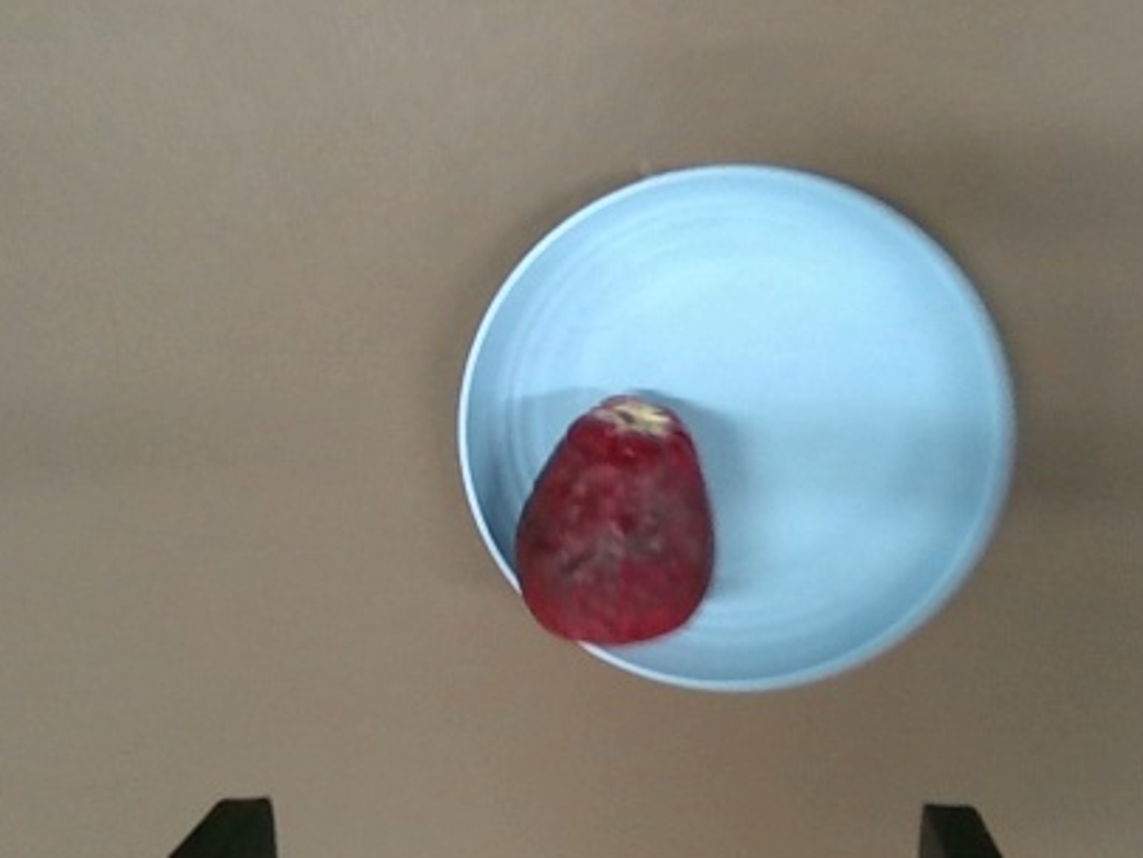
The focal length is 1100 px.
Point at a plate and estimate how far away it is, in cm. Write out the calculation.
Position in the image: (760, 300)
Edge pixels: (735, 167), (735, 690)
Span in pixels = 690 - 167 = 523 px
Real span ≈ 19.8 cm
Depth = focal length * real span / span in pixels = 1100 * 19.8 / 523 = 41.6 cm
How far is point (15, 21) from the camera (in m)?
0.385
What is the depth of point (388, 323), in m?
0.415
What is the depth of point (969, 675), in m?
0.453
